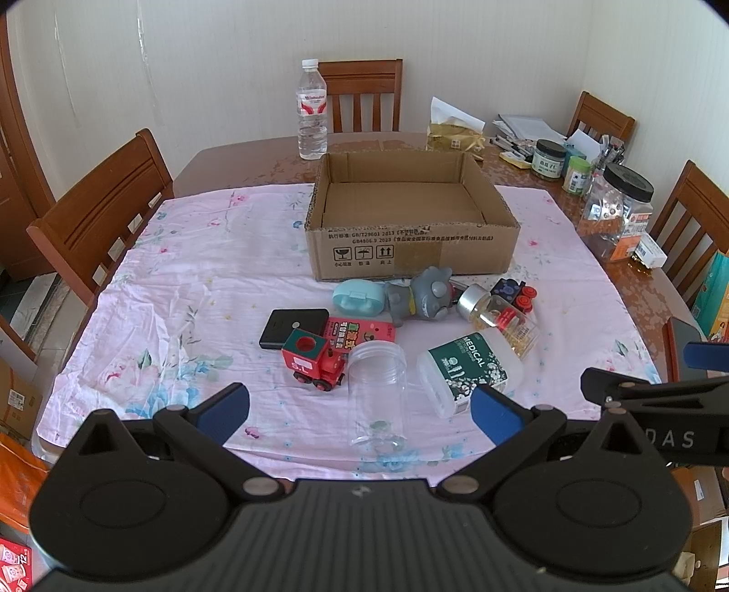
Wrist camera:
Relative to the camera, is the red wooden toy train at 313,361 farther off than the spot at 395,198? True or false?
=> false
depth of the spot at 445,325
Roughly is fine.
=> 36 centimetres
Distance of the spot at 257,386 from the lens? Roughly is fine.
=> 32 centimetres
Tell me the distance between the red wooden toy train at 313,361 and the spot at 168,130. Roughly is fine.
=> 155 centimetres
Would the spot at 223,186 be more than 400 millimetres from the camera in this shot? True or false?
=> true
